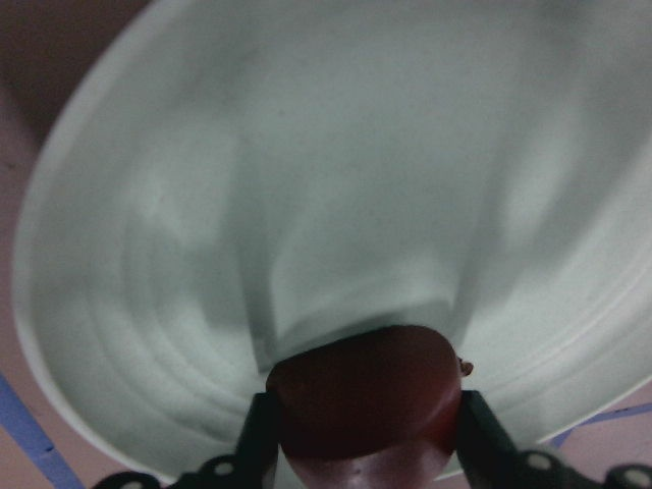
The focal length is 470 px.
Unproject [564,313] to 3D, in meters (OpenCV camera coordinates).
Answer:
(0.083, 0.025, 0.168)

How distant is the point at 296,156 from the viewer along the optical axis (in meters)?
0.106

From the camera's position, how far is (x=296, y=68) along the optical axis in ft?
0.303

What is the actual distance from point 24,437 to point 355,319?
0.117 metres

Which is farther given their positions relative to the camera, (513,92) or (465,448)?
(465,448)

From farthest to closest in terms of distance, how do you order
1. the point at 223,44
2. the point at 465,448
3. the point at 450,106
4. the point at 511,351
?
1. the point at 511,351
2. the point at 465,448
3. the point at 450,106
4. the point at 223,44

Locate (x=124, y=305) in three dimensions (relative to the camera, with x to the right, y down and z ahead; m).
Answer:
(-0.050, 0.015, 0.115)

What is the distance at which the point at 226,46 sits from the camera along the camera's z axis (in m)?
0.083

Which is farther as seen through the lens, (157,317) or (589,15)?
(157,317)

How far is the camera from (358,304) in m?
0.143

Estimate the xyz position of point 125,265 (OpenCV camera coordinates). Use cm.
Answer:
(-4.7, 0.5, 10.8)

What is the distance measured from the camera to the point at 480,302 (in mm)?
156

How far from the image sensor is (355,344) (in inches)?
5.88

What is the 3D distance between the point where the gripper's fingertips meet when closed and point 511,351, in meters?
0.062

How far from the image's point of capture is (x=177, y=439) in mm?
145

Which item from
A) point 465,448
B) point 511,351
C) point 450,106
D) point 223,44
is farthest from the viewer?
point 511,351

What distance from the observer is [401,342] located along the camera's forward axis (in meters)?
0.148

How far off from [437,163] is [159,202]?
2.59 inches

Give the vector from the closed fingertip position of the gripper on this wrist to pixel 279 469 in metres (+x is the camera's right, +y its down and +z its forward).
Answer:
(-0.030, 0.023, 0.010)

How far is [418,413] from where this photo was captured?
5.09 inches

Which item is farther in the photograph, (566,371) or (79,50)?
(566,371)

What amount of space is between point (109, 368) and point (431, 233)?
0.092 metres

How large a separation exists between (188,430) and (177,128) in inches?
3.95

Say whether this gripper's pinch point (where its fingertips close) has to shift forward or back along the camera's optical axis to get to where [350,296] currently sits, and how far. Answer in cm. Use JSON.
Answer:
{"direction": "back", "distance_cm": 2.0}

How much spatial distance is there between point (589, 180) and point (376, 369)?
81 millimetres

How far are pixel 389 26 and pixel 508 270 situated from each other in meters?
0.089

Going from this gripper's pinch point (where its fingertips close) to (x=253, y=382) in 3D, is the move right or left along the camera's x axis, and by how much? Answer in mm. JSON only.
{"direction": "left", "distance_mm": 37}
